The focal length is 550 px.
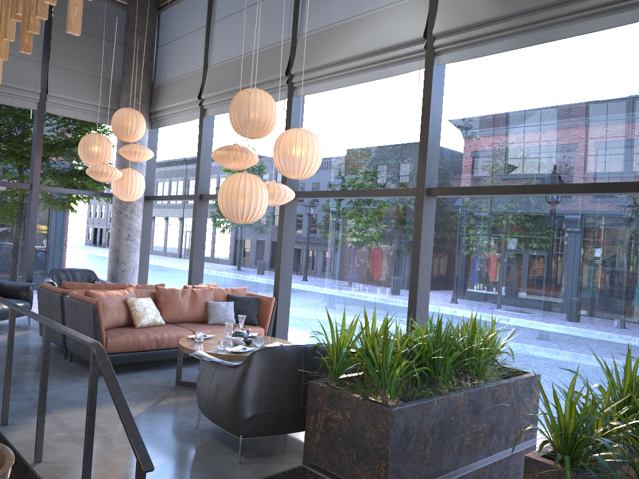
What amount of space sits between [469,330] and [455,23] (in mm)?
2819

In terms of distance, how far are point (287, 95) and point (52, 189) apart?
4.53m

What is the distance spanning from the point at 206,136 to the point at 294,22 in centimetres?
235

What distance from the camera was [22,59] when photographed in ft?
27.8

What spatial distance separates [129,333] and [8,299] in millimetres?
3043

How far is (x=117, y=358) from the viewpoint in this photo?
5383 millimetres

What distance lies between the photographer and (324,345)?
3.86 m

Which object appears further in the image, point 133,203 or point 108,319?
point 133,203

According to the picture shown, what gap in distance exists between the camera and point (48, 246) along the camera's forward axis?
1687cm

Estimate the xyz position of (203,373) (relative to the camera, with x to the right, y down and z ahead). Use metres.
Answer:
(-0.83, 0.96, 3.94)

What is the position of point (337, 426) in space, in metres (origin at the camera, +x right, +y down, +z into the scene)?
(0.11, 1.15, 3.38)

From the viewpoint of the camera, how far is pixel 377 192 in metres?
5.74

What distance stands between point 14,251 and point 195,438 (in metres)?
8.19

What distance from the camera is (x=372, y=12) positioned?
5.87 m

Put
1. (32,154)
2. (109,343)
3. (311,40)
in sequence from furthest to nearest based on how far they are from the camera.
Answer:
(32,154), (311,40), (109,343)

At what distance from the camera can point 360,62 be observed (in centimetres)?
591

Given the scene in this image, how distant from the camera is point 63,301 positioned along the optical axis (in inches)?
231

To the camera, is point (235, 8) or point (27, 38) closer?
point (27, 38)

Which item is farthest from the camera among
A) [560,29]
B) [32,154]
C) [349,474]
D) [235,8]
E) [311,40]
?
[32,154]

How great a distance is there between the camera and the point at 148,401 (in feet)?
15.3

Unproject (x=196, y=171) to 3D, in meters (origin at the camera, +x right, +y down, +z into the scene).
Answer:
(-1.84, -1.02, 8.31)

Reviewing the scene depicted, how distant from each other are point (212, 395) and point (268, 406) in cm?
43

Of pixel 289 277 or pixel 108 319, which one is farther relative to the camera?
pixel 289 277
